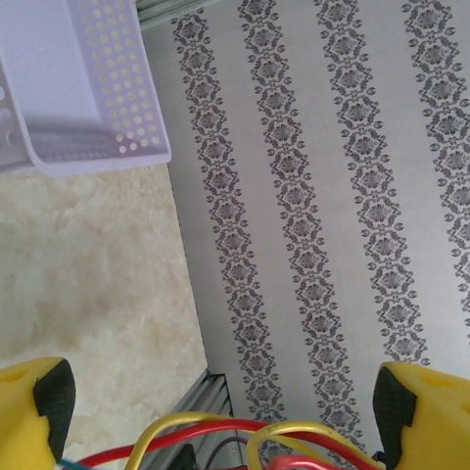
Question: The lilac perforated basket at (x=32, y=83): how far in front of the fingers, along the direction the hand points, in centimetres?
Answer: 33.7

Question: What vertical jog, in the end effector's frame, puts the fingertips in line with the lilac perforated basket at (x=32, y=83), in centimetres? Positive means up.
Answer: 4.3

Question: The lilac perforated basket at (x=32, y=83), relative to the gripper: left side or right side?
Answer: left

